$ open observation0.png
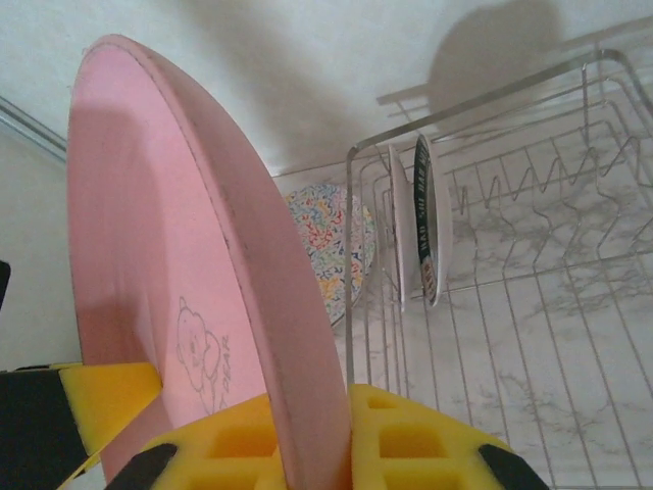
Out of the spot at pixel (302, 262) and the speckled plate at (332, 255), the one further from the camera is the speckled plate at (332, 255).
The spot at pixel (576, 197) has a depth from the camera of 45.9 cm.
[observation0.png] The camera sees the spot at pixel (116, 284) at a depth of 19.4 cm.
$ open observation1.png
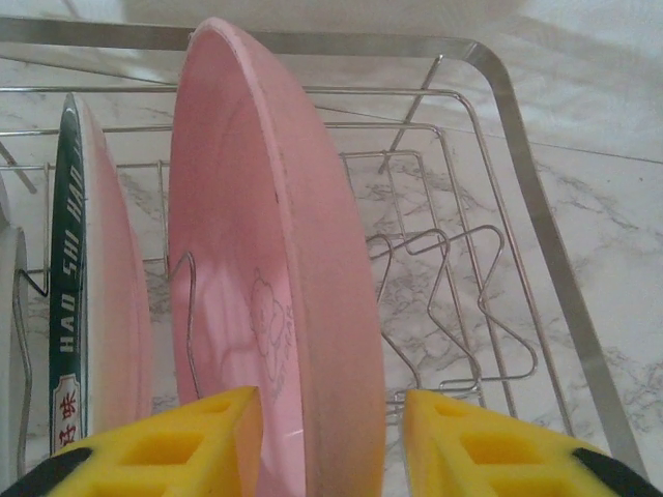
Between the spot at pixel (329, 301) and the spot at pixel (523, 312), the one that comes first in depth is the spot at pixel (329, 301).
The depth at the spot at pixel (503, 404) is 28.7 cm.
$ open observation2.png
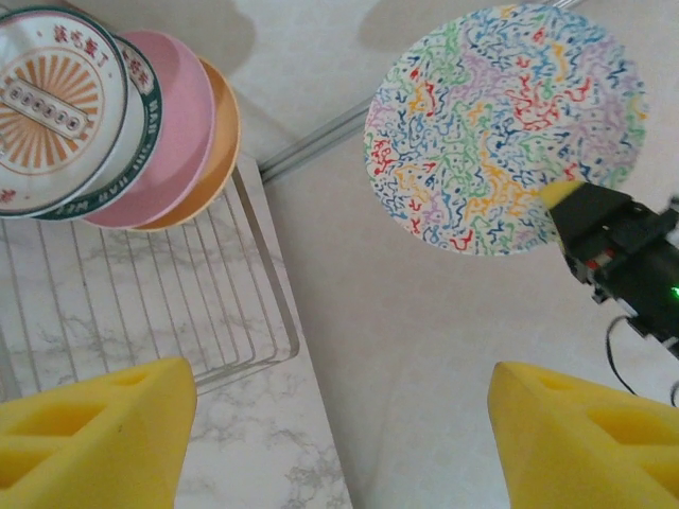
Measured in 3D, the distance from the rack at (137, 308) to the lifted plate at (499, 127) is 42.9 cm.
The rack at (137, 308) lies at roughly 46.6 cm from the camera.
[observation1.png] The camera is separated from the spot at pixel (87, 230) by 8.6 cm.
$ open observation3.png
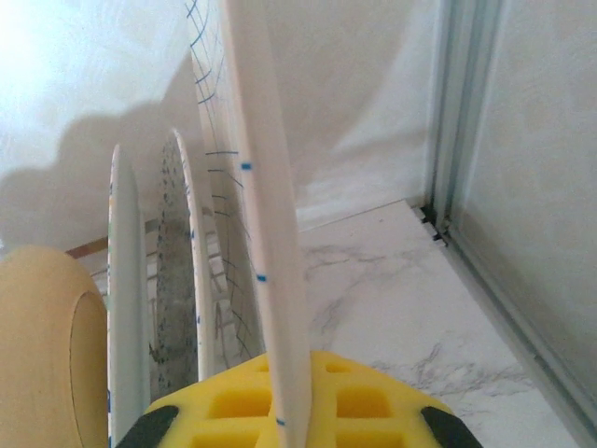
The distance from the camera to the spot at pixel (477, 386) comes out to 30.4 cm.
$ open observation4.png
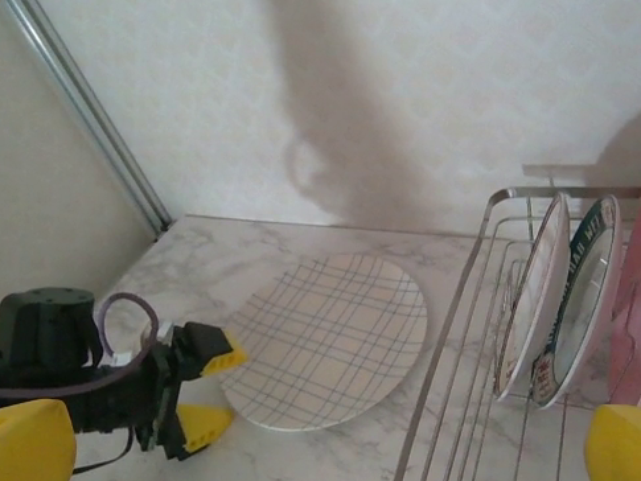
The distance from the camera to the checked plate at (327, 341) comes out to 60.0 cm.
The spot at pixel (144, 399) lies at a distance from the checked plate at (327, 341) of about 21.4 cm.
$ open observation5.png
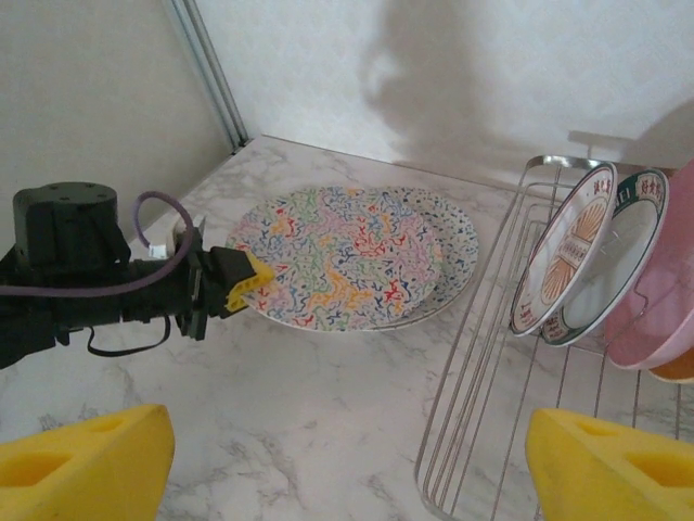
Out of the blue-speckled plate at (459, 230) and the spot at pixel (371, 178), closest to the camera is the blue-speckled plate at (459, 230).
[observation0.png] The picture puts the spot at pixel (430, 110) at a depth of 54.6 cm.
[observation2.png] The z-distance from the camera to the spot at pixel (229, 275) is 62.8 cm.
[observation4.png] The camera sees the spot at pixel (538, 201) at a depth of 57.5 cm.
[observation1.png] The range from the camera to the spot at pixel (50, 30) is 16.8 cm.
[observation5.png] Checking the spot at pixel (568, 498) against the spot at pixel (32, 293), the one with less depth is the spot at pixel (568, 498).
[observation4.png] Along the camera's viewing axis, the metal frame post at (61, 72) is 80.0 cm out.
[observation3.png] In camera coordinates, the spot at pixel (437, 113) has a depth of 37.3 cm.
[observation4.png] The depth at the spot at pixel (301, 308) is 65.9 cm.
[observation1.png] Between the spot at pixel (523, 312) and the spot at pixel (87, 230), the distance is 30.6 cm.
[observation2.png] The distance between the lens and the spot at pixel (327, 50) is 62.8 cm.
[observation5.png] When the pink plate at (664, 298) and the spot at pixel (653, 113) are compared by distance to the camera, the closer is the pink plate at (664, 298).
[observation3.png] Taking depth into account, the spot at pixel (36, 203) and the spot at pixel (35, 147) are 6.2 cm apart.
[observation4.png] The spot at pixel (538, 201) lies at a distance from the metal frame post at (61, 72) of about 71.7 cm.
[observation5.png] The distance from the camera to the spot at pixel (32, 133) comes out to 61.4 cm.
